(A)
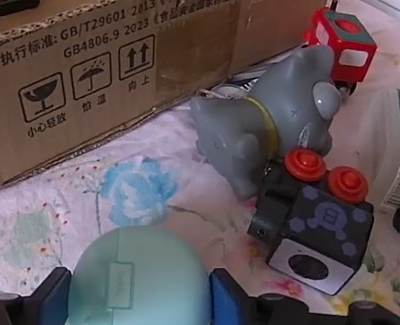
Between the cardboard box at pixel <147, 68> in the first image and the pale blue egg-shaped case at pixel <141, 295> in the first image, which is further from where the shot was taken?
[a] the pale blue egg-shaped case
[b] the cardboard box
[b] the cardboard box

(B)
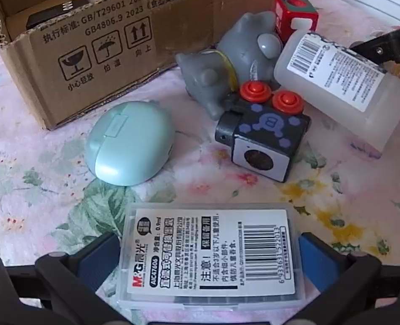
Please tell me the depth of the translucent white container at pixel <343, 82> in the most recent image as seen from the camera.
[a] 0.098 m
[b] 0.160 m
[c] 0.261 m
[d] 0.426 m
[b] 0.160 m

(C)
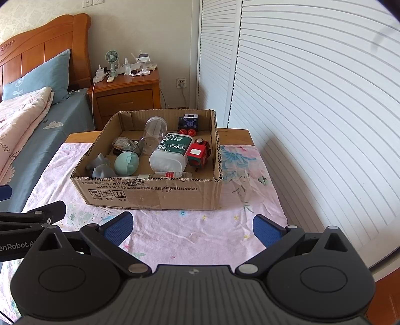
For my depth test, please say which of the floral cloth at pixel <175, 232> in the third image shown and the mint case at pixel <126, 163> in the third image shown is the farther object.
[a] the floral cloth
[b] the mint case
[b] the mint case

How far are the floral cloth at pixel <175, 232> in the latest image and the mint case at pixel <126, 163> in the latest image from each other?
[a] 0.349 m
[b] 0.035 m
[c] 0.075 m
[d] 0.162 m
[d] 0.162 m

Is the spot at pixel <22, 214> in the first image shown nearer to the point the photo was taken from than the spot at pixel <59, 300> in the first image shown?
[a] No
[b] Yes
[a] No

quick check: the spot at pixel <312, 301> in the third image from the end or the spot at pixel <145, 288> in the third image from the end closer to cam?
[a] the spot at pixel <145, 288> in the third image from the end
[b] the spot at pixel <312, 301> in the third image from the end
[a] the spot at pixel <145, 288> in the third image from the end

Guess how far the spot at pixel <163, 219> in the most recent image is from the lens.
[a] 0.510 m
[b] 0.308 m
[b] 0.308 m

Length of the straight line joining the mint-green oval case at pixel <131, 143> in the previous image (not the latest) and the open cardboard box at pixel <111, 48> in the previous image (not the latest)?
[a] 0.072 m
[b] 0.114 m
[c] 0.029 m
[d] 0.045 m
[a] 0.072 m

